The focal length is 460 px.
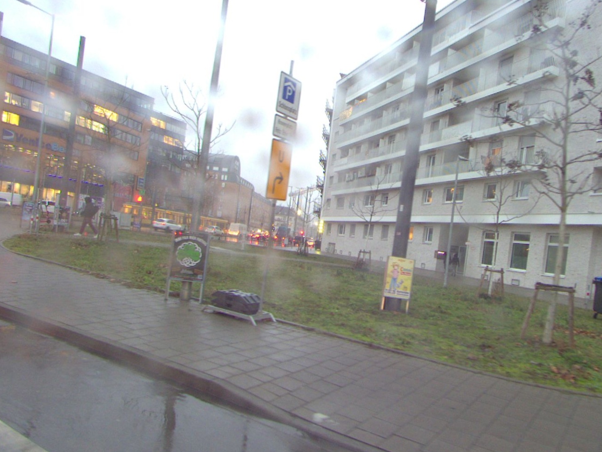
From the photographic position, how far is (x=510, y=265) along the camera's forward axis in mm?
28738

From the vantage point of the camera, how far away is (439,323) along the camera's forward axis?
9.40 metres

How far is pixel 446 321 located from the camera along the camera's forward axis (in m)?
9.74

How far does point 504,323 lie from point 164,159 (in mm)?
9643

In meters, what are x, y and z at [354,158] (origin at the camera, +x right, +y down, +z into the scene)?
(6.01, -7.24, 51.13)

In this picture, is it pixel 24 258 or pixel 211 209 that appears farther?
pixel 24 258

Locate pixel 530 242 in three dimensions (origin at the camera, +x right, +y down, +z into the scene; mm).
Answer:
(14330, 957, 27505)

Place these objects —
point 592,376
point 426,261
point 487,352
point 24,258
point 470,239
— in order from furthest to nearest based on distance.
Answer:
1. point 426,261
2. point 470,239
3. point 24,258
4. point 487,352
5. point 592,376

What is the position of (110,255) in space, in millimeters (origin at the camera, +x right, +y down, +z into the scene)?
(-6118, 951, 15440)

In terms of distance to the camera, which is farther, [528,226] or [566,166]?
[528,226]

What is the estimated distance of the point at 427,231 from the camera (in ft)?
126

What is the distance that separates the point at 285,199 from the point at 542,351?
485cm

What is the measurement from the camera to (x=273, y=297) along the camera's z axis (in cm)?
1030

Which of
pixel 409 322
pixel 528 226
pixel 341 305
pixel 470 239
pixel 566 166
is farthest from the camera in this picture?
pixel 470 239

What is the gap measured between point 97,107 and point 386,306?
44.7ft

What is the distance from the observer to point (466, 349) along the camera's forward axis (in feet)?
23.9

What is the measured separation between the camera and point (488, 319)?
34.0ft

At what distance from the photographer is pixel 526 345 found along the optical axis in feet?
24.5

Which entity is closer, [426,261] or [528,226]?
[528,226]

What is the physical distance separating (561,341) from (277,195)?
6.18 metres

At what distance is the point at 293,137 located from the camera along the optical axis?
754cm

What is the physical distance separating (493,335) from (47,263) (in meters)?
10.2

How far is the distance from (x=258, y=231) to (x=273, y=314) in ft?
5.16
